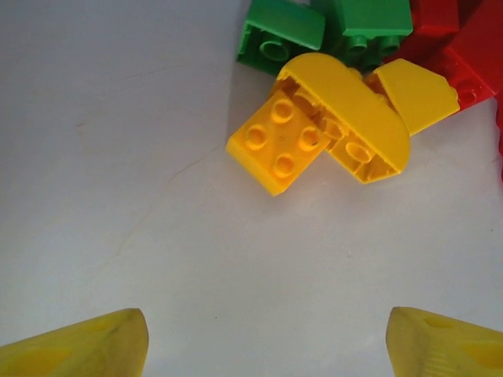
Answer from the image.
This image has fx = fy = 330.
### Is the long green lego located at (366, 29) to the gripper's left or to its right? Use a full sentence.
Relative to the gripper, the long green lego located at (366, 29) is on the right.

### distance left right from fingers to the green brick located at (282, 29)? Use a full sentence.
Centering the tool tip on the green brick located at (282, 29) calls for a sideways translation of 6 millimetres to the right.

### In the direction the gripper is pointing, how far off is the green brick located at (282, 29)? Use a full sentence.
Counting only the direction the gripper points, the green brick located at (282, 29) is ahead of the jaw tips by 77 millimetres.

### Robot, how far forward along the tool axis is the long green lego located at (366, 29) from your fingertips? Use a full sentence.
The forward distance from the fingertips along the gripper's pointing direction to the long green lego located at (366, 29) is 86 millimetres.

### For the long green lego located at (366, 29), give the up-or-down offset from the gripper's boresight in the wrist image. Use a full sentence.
In the tool frame, the up-or-down offset from the tool line to the long green lego located at (366, 29) is 77 millimetres up.

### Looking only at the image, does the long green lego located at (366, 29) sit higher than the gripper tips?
Yes.

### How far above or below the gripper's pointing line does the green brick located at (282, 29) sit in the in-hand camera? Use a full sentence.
The end-effector-frame vertical offset from the gripper line to the green brick located at (282, 29) comes out to 77 millimetres up.

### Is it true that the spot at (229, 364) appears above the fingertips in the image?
No.

